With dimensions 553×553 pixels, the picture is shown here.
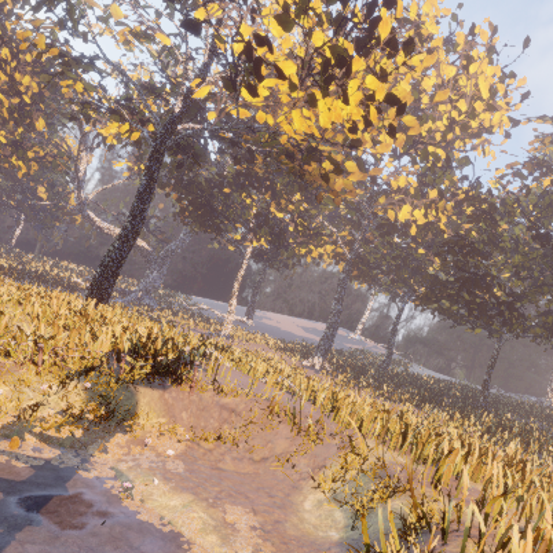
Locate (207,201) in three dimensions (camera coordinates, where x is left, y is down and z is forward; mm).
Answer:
(6397, -6729, 43840)

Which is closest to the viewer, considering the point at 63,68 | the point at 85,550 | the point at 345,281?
the point at 85,550

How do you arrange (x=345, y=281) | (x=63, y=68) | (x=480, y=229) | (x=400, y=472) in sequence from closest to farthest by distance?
(x=400, y=472)
(x=63, y=68)
(x=480, y=229)
(x=345, y=281)

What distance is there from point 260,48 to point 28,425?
17.3 m

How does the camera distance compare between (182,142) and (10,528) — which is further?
(182,142)

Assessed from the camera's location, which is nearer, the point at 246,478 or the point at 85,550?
the point at 85,550

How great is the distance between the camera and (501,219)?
122ft

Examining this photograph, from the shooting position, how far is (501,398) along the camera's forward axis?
4637 centimetres

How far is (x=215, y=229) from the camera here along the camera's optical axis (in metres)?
45.2

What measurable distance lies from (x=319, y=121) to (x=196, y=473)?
61.0ft

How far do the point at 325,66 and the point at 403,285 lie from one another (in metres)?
29.9

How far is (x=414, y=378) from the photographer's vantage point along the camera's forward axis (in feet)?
150

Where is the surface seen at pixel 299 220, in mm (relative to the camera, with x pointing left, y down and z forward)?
(-2339, -4952, 42934)

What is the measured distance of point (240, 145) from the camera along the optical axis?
33.0 meters

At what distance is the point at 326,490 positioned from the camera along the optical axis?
33.9 ft

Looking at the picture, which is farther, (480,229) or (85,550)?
(480,229)

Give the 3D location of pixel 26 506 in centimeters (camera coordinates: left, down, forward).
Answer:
(410, 384, 707)

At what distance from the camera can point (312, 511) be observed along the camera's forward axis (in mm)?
9627

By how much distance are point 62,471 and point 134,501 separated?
1.66 metres

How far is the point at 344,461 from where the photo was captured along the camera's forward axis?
11137 mm

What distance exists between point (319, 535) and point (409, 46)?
1778cm

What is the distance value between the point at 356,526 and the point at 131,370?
7.55m

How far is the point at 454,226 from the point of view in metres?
48.6
